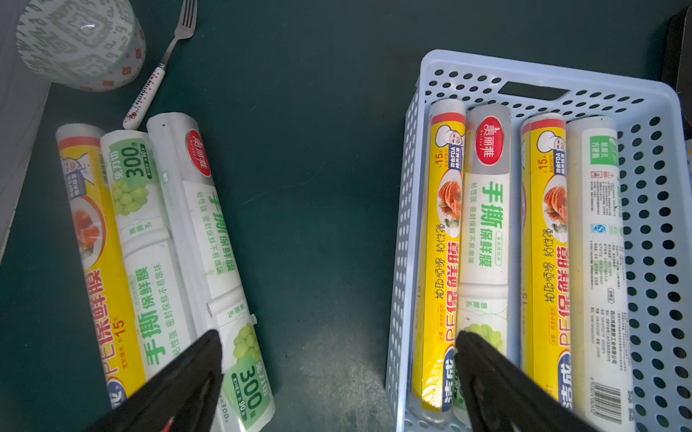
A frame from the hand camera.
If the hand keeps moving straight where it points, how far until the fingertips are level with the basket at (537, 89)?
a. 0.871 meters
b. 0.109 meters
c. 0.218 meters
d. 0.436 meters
c
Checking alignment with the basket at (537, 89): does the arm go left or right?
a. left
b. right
b
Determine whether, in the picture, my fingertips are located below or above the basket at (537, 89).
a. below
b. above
a
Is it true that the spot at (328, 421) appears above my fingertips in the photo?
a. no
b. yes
a
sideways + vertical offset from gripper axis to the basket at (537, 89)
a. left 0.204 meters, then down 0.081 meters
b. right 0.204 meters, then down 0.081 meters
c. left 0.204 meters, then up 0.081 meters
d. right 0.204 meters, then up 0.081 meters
d
